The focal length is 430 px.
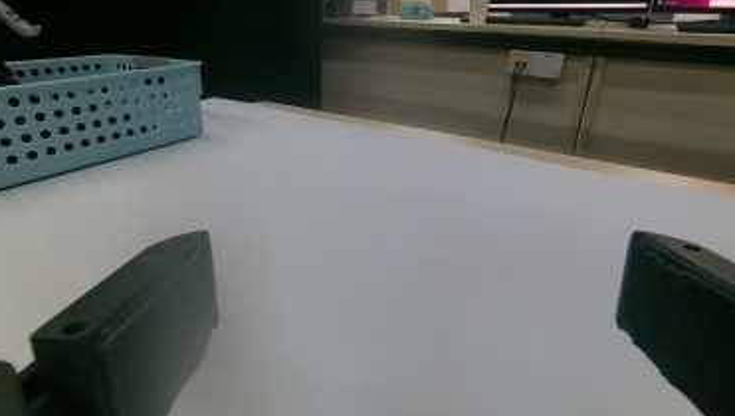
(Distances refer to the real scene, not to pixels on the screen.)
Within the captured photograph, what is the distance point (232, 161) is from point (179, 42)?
0.861 metres

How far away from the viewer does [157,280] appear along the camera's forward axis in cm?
6.9

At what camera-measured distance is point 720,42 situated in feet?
3.553

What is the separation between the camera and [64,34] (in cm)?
95.2

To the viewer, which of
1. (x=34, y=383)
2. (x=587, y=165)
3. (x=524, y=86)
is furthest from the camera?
(x=524, y=86)

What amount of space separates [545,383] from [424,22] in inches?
58.40

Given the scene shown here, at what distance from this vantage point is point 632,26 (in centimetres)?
139.3

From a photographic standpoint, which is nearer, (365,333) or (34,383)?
(34,383)

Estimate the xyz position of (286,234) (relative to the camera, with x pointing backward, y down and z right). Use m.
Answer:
(-0.312, 0.019, -0.058)

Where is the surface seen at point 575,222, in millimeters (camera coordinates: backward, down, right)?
(-325, 11, 159)

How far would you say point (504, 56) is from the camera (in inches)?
55.77

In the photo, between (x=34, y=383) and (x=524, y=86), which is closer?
(x=34, y=383)

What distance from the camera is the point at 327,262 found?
0.280 metres

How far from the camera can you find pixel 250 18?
4.158 ft

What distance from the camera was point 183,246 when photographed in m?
0.080

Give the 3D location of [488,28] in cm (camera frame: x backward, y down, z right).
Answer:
(-136.1, -56.7, 38.3)

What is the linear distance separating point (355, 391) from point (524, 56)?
140.2cm

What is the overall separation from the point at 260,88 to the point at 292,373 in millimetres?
1281

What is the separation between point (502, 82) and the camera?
1.457 m

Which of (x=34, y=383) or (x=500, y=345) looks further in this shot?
(x=500, y=345)

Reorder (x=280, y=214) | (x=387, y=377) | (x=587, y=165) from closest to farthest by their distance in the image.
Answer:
(x=387, y=377) → (x=280, y=214) → (x=587, y=165)

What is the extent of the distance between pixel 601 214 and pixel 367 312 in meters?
0.216

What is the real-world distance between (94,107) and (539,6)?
1.690 meters
